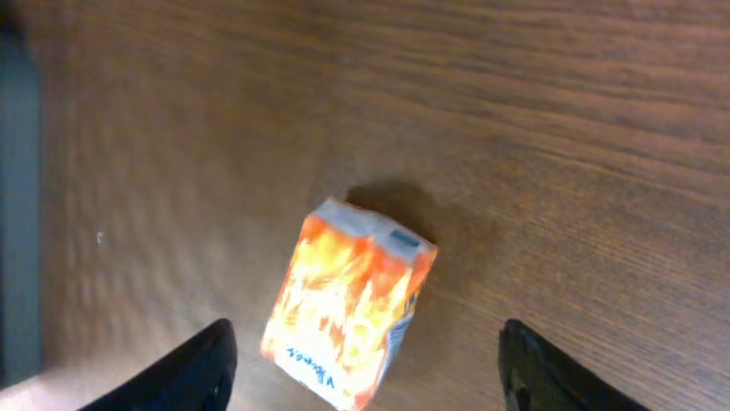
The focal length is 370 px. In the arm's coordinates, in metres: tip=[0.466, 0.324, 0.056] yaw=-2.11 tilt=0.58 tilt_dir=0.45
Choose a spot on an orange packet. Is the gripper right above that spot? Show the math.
Orange packet: at (361, 263)
Where the gripper would land: (424, 285)
Error right in the picture ≈ -0.023 m
Error up in the picture ≈ 0.007 m
Picture right, in the arm's axes = (cos(yaw), sin(yaw)) = (cos(-2.11), sin(-2.11)) = (-0.513, -0.858)
Picture up, in the arm's axes = (-sin(yaw), cos(yaw)) = (0.858, -0.513)
Move = error right × picture right + error up × picture up = -0.023 × (-0.513, -0.858) + 0.007 × (0.858, -0.513) = (0.018, 0.016) m
Goal = tip + move = (0.466, 0.324) + (0.018, 0.016) = (0.484, 0.340) m
Length of the move = √(0.018² + 0.016²) = 0.024 m
Lined up (within 0.02 m)? 0.024 ≥ 0.02, so no
